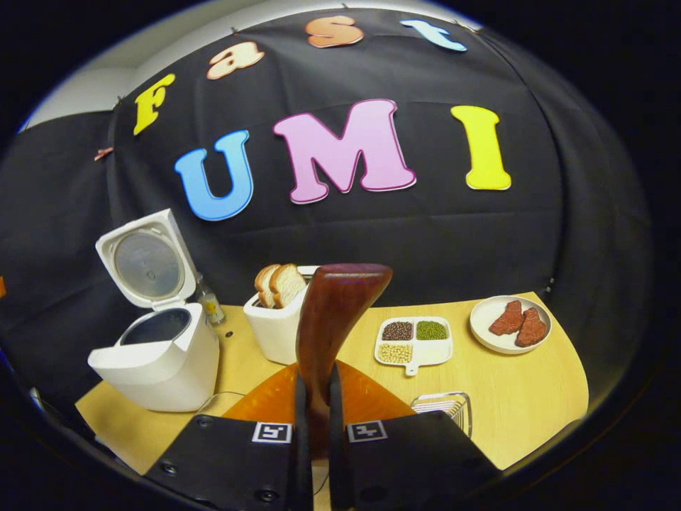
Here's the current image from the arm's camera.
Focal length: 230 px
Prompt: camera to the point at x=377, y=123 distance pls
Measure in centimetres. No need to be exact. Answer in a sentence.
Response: The point at x=377, y=123 has a depth from the camera of 53 centimetres.

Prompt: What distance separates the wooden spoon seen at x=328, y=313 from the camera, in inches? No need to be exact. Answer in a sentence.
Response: The wooden spoon seen at x=328, y=313 lies at roughly 4 inches from the camera.

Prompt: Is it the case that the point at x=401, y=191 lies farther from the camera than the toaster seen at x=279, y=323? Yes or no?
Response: yes

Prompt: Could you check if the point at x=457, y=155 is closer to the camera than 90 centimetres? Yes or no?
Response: yes

